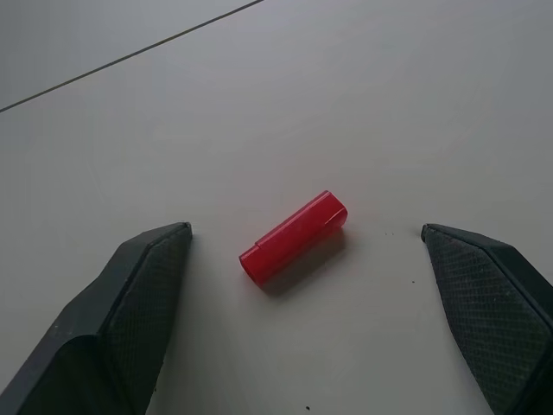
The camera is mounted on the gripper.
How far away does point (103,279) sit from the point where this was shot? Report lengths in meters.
It's roughly 0.066 m from the lens.
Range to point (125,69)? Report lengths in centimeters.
14.1 cm or so.
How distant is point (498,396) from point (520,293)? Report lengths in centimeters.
Somewhere around 2.1 cm.
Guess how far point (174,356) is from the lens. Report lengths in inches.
About 3.5 in from the camera.
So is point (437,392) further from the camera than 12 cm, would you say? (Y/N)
N
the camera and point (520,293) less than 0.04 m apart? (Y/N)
N
